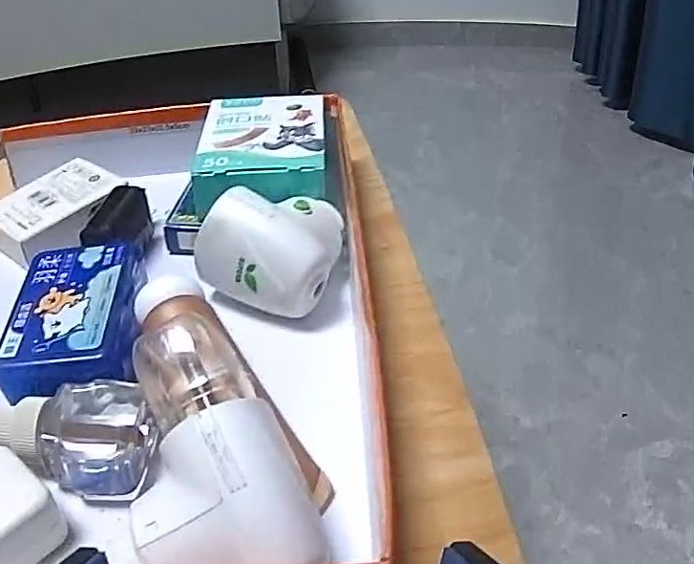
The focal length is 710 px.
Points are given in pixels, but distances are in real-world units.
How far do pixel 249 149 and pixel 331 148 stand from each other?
0.047 m

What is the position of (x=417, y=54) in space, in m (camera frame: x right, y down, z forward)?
(0.187, -0.584, 1.756)

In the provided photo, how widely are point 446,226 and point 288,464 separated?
3.092 ft

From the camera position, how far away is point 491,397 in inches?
32.37

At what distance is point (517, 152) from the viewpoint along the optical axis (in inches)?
52.44

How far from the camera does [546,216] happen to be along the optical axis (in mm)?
1141

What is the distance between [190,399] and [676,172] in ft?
4.200

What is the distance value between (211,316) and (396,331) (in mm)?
85

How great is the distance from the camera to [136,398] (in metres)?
0.269

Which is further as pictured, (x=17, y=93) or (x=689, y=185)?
(x=17, y=93)

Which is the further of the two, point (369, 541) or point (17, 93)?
point (17, 93)

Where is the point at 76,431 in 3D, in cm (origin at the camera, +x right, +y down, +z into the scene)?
(-10.3, 5.5, 25.2)

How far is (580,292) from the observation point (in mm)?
980

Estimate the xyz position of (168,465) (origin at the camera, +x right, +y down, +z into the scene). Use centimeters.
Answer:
(-5.5, 5.6, 20.8)

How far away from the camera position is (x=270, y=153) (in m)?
0.371

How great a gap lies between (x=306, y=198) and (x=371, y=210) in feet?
0.188

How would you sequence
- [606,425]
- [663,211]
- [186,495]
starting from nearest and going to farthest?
[186,495]
[606,425]
[663,211]

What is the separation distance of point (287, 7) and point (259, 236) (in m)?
1.138

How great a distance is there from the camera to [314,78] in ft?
5.351

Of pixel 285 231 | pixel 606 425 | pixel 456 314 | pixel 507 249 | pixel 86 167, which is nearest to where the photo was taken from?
pixel 285 231

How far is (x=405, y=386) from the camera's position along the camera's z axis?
300 mm

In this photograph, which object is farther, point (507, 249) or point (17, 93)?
point (17, 93)

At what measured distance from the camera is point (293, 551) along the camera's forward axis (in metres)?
0.194
